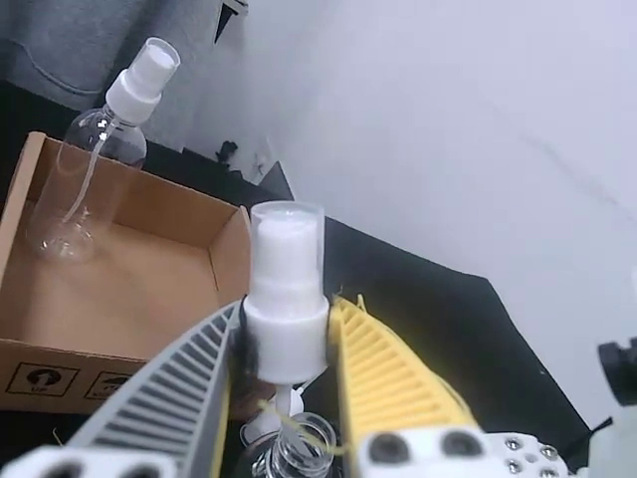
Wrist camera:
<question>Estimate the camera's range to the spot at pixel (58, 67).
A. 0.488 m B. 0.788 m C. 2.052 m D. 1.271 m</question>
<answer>A</answer>
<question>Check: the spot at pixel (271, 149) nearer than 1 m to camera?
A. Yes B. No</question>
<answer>B</answer>
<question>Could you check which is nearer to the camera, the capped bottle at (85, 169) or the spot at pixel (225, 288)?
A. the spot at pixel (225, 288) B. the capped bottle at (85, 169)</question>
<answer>B</answer>
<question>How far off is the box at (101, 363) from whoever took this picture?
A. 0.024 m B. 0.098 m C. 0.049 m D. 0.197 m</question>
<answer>D</answer>
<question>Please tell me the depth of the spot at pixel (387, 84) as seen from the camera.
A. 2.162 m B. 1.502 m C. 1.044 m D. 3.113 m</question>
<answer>C</answer>
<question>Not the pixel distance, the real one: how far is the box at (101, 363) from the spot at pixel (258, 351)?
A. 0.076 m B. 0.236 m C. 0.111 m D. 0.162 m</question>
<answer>C</answer>
